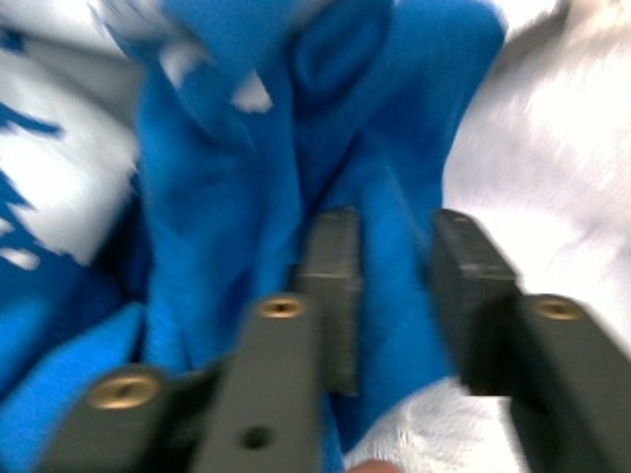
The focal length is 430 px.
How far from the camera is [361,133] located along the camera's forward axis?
107 mm

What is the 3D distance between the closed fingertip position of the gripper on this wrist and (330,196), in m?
0.019

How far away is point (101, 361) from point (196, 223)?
35mm

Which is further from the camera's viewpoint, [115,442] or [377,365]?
[377,365]

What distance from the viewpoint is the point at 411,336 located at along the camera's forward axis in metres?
0.085

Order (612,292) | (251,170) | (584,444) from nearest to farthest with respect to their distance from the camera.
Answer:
1. (584,444)
2. (251,170)
3. (612,292)

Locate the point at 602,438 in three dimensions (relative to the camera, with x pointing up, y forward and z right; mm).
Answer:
(-23, 45, 32)

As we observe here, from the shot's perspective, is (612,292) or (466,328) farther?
(612,292)

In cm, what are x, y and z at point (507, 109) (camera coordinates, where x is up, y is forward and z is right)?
(5.3, 17.0, 7.9)

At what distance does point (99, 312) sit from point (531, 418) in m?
0.115

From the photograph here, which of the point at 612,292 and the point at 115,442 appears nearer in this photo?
the point at 115,442

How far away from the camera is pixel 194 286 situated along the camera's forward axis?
9.3 cm

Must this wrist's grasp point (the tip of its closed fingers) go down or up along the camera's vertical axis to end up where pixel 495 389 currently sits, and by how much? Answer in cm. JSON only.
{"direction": "down", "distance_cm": 2.6}

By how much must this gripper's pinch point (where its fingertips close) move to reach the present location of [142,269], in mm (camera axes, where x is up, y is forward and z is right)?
(-8, 19, -69)

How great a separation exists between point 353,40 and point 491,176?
0.086m

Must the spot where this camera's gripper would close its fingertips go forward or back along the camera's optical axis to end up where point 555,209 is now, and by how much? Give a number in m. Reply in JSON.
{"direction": "forward", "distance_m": 0.046}

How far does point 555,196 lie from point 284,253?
11.8cm

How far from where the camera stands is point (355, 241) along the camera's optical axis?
0.298ft

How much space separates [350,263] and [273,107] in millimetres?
38

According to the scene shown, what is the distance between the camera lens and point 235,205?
0.094m

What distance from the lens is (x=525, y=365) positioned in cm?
6.4

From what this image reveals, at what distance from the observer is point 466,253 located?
79mm

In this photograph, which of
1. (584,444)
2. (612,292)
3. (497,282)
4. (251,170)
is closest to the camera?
(584,444)

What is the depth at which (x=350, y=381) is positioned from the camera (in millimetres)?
80

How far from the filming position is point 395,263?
0.095 metres

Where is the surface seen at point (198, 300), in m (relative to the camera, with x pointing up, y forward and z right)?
(-0.014, 0.094, -0.025)

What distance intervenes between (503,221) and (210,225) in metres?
0.110
